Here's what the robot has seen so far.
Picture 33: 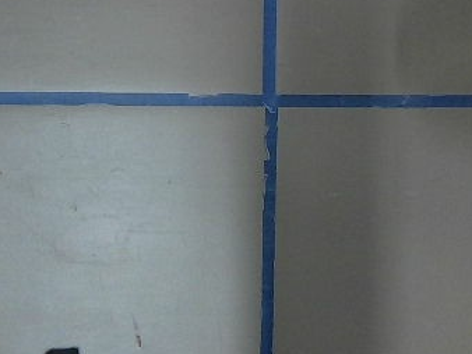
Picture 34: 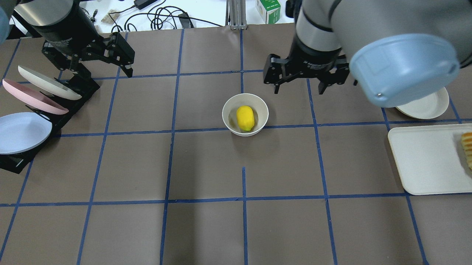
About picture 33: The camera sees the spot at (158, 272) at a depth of 53.6 centimeters.
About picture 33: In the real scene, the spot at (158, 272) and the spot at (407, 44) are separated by 26.7 centimeters, point to point.
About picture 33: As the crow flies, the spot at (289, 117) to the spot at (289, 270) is 12.6 centimeters.
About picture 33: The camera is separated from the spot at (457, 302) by 55.0 centimeters.
